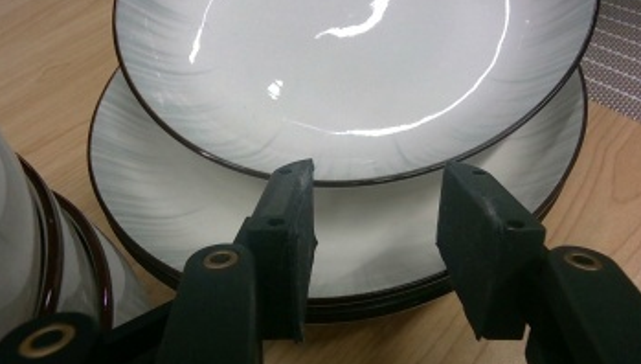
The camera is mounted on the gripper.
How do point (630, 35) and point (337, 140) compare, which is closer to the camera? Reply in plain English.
Point (337, 140) is the nearer one.
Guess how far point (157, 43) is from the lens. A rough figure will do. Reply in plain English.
17 centimeters.
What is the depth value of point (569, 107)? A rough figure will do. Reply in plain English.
Somewhere near 13 centimeters.
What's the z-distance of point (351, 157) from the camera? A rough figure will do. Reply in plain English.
Its depth is about 16 centimeters.
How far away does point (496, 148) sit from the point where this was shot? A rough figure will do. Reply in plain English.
About 15 centimeters from the camera.
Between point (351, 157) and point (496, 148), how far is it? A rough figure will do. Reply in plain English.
Looks like 6 centimeters.
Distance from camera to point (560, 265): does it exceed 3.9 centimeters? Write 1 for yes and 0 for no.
1
